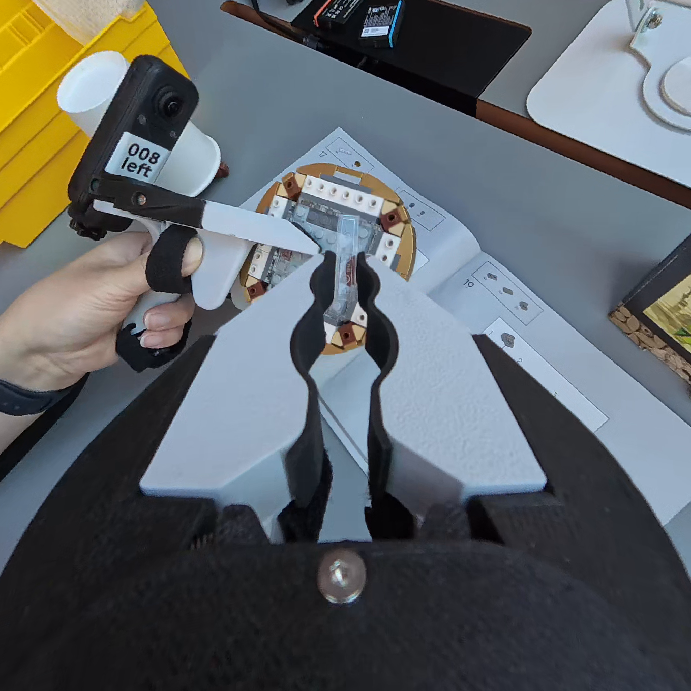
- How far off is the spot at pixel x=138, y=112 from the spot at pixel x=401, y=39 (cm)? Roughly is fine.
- approx. 29 cm
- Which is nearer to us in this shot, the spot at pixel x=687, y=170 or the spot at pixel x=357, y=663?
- the spot at pixel x=357, y=663
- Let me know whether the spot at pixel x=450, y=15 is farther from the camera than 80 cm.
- no
